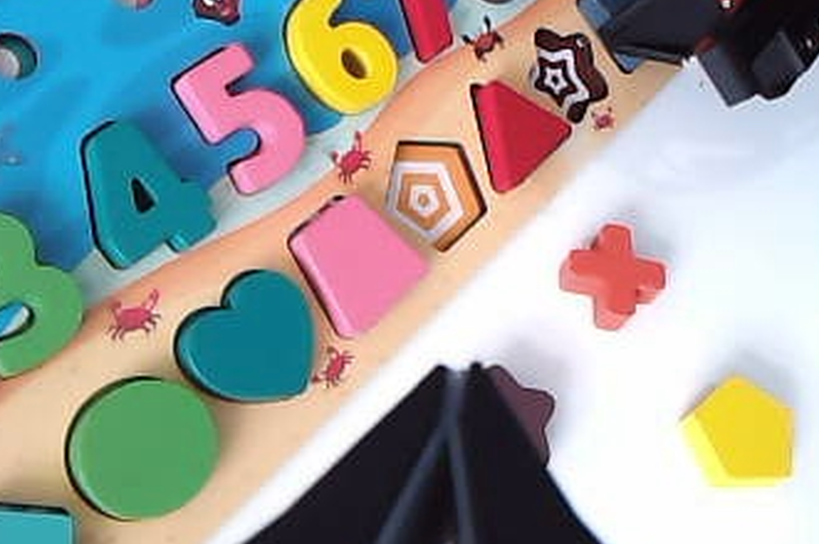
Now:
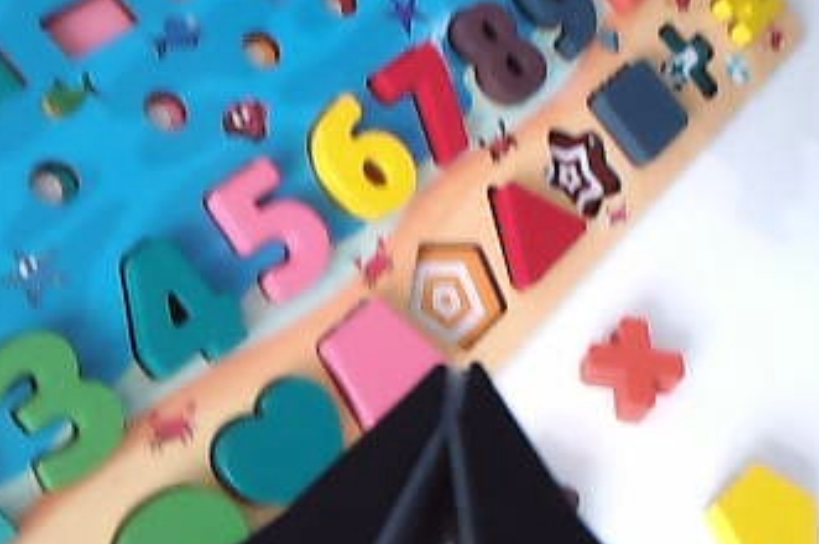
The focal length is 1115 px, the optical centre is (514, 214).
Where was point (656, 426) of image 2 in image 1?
[635, 334]
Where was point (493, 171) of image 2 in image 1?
[477, 69]
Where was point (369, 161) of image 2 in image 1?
[348, 52]
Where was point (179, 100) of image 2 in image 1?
out of view
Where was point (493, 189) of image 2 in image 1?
[476, 87]
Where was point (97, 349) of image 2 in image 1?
[55, 233]
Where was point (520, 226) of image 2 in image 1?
[503, 127]
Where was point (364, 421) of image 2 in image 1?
[336, 320]
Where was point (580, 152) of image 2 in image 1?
[567, 54]
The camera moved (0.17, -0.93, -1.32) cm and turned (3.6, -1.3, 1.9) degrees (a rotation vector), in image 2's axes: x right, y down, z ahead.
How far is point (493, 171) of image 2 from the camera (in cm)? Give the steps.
In image 1: (477, 69)
Lens distortion: small
With the camera's turn undone = (477, 69) rotated by (-3.6, 1.3, -1.9) degrees = (499, 141)
Shift in y = 141 - 171 = -30 px
Pixels from centre = 141 - 214 = -73 px
Depth = (focal length × move down - pixels from centre × move ahead) / shift = (1115 × (-0.93) - (-73) × (-1.32)) / (-30) = (-1036.95 - 96.36) / (-30) = -1133.31 / (-30) = 37.8 cm
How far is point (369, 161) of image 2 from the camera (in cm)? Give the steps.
In image 1: (348, 52)
Lens distortion: small
With the camera's turn undone = (348, 52) rotated by (-3.6, 1.3, -1.9) degrees = (371, 128)
Shift in y = 128 - 161 = -33 px
Pixels from centre = 128 - 214 = -86 px
Depth = (focal length × move down - pixels from centre × move ahead) / shift = (1115 × (-0.93) - (-86) × (-1.32)) / (-33) = (-1036.95 - 113.52) / (-33) = -1150.47 / (-33) = 34.9 cm
